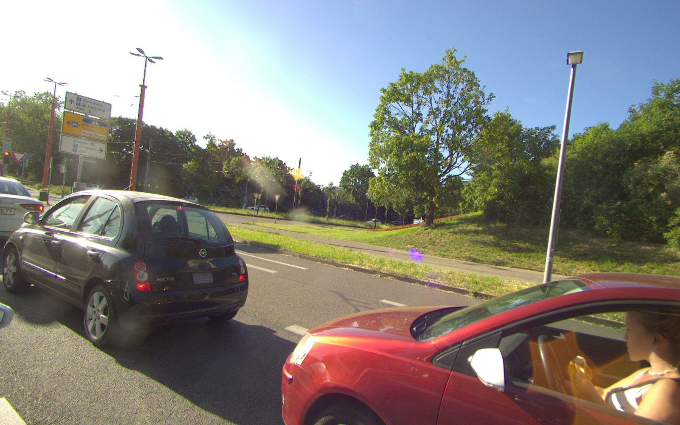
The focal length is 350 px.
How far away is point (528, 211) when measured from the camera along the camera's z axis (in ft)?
64.1

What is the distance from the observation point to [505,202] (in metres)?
20.8

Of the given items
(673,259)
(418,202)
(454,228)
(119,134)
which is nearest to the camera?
(673,259)

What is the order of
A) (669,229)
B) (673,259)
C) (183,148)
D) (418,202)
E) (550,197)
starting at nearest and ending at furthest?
(673,259)
(669,229)
(550,197)
(418,202)
(183,148)

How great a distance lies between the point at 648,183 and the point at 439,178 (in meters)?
9.62

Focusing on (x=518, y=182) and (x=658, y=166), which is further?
(x=518, y=182)

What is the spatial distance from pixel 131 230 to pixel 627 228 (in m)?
20.5

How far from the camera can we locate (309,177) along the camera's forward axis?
209 feet

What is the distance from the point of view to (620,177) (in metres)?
19.1

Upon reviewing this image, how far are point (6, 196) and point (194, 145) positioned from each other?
235 ft

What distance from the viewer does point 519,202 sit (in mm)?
20619

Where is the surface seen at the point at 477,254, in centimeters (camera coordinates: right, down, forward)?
(680, 155, 1750)

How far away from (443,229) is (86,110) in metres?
22.6

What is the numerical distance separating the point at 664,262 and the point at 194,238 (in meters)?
18.3

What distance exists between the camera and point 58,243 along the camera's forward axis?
4.00 meters

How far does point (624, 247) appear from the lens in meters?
16.1

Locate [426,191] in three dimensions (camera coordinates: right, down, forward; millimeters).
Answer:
(5262, -1849, 21620)

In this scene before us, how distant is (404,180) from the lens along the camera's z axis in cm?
2019

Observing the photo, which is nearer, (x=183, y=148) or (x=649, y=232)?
(x=649, y=232)

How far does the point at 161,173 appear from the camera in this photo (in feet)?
212

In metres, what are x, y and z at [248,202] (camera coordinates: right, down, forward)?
(-20.47, -4.23, 76.74)

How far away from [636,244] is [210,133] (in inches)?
2953

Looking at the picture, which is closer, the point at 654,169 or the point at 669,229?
the point at 669,229
